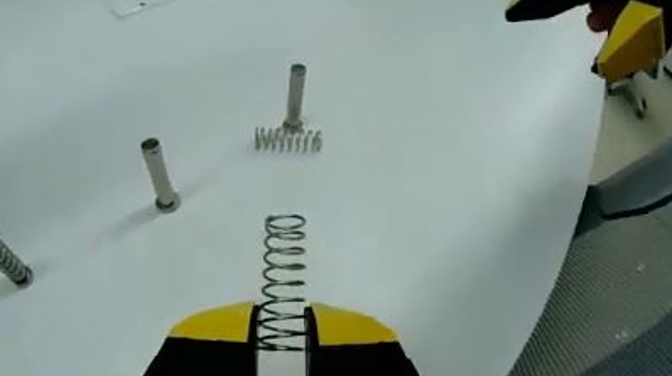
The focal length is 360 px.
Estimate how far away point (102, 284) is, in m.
0.186
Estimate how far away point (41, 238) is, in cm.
20.1
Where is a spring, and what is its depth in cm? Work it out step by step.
Location: (272, 139)
Endpoints: (255, 138), (321, 141)
Size in pixels = √((321 - 255)² + (141 - 138)²) = 66 px
Actual size ≈ 5.2 cm
Depth = focal length · actual size / size in pixels = 360 · 5.2 / 66 = 28.4 cm
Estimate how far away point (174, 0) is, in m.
0.485
